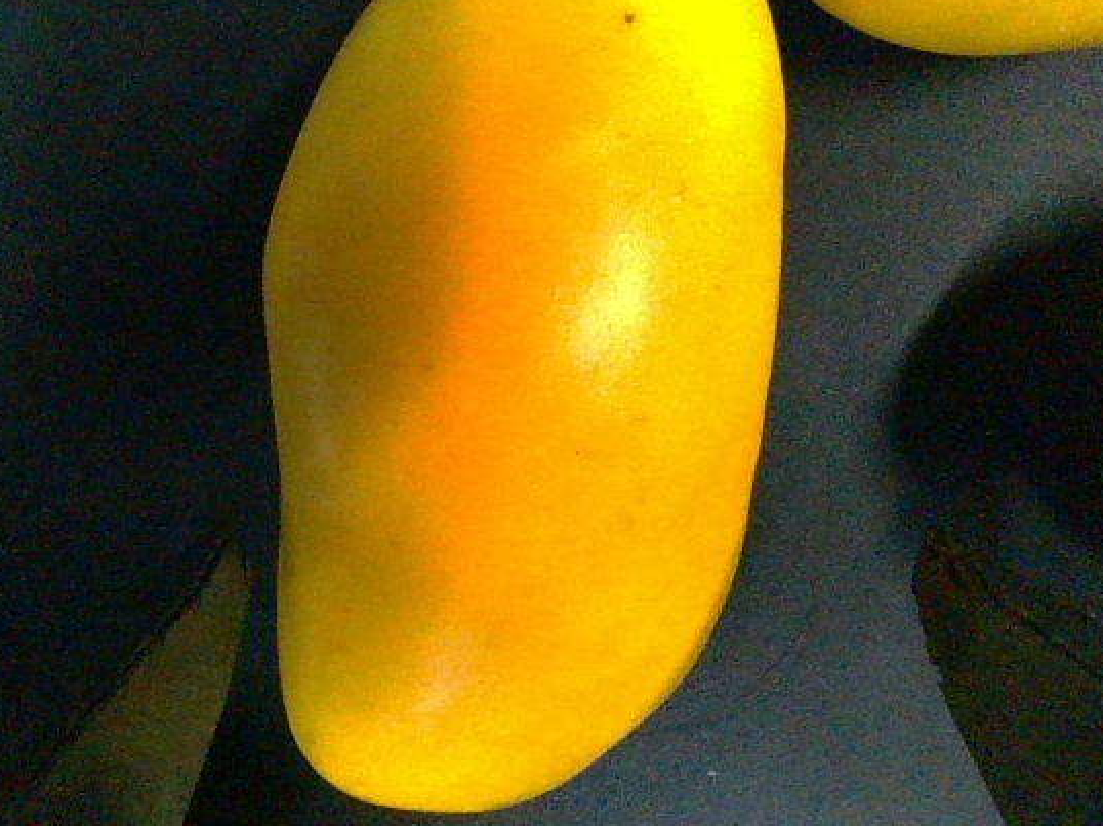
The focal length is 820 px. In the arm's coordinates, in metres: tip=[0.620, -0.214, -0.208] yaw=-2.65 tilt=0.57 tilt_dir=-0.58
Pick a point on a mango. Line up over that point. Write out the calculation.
Mango: at (529, 357)
Spot straight below the gripper: (542, 527)
Offset right in the picture ~ 0.004 m
Offset up in the picture ~ 0.022 m
Picture right, in the arm's axes = (cos(yaw), sin(yaw)) = (cos(-2.65), sin(-2.65)) = (-0.882, -0.472)
Picture up, in the arm's axes = (-sin(yaw), cos(yaw)) = (0.472, -0.882)
Move = offset right * picture right + offset up * picture up = 0.004 * (-0.882, -0.472) + 0.022 * (0.472, -0.882) = (0.007, -0.021) m
New position = tip + move = (0.620, -0.214) + (0.007, -0.021) = (0.627, -0.235) m
Distance to move = sqrt(0.007**2 + (-0.021)**2) = 0.022 m
Lined up before moving (within 0.02 m)? 0.022 >= 0.02, so no
